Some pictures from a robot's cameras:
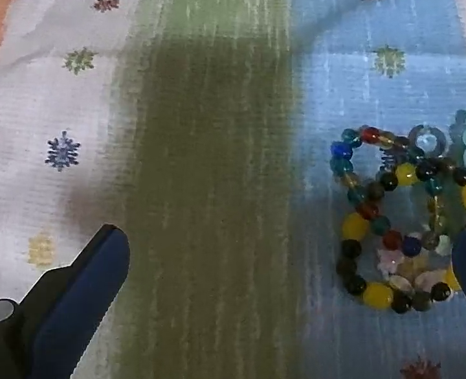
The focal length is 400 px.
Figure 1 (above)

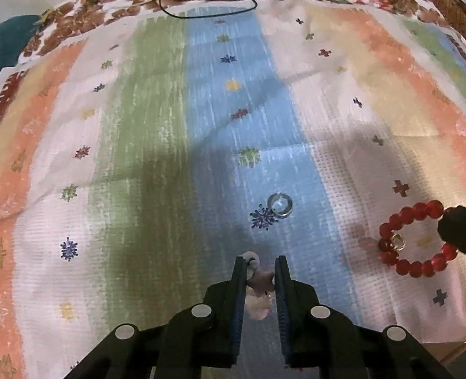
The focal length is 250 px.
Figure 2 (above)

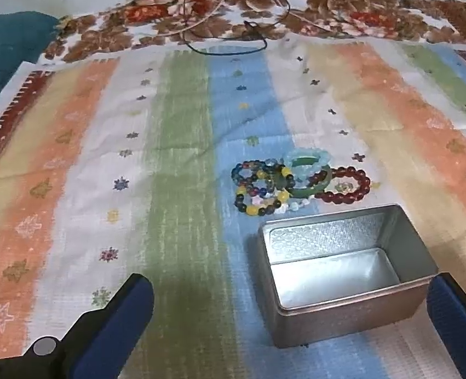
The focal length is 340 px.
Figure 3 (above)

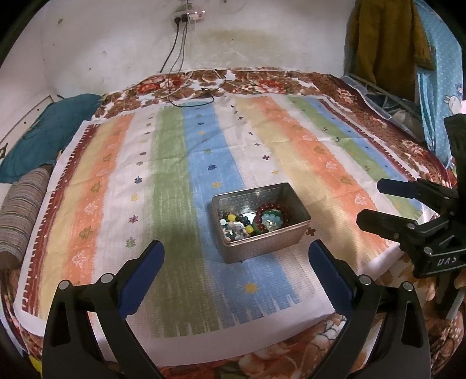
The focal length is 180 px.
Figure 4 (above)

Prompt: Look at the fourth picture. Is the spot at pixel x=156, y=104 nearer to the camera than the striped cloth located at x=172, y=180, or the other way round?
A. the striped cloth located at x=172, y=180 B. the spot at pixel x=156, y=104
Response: A

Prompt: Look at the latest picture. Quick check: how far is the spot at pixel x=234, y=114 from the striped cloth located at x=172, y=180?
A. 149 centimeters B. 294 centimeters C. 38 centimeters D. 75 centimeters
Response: C

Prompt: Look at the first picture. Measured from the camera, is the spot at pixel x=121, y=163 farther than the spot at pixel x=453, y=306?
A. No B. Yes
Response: B

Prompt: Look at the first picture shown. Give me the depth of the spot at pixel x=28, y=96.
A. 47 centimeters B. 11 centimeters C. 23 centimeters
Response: C

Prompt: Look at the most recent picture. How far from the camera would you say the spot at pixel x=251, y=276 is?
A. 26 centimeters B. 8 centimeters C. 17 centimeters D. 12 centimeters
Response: A

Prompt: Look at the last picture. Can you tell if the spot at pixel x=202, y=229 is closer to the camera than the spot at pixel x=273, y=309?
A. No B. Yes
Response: A

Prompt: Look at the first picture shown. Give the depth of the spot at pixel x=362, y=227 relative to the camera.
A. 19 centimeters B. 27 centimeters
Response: A

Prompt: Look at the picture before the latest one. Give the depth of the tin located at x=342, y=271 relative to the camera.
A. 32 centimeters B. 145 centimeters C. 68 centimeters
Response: A

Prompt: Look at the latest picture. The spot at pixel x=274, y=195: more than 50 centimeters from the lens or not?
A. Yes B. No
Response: B

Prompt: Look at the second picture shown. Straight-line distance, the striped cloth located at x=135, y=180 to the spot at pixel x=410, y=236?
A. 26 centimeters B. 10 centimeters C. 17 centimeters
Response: A

